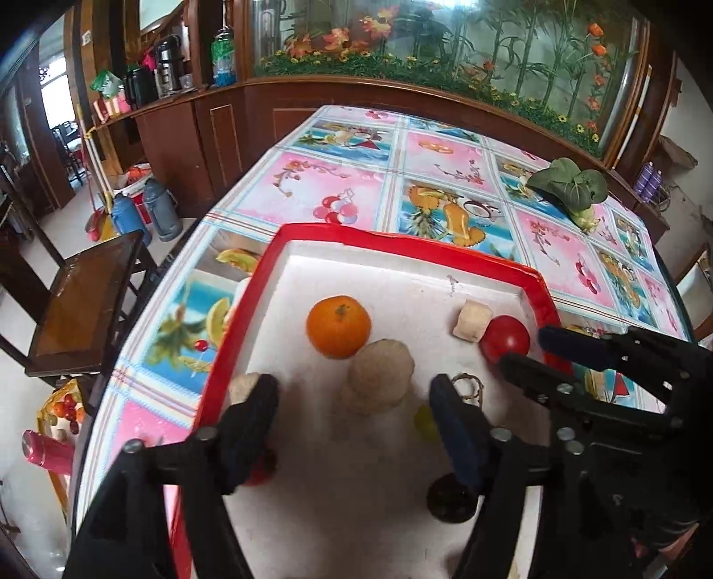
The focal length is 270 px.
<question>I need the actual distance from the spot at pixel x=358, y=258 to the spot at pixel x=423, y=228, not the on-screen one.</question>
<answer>3.1 in.</answer>
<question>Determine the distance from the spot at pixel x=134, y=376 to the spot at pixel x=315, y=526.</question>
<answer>5.3 in.</answer>
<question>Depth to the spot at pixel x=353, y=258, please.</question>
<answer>7.5 in.</answer>
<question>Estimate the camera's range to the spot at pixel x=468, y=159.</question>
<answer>13.1 in.</answer>
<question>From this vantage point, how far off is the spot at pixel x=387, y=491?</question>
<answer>4.5 in.</answer>
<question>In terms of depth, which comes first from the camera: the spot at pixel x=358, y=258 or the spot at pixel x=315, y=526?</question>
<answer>The spot at pixel x=315, y=526.</answer>
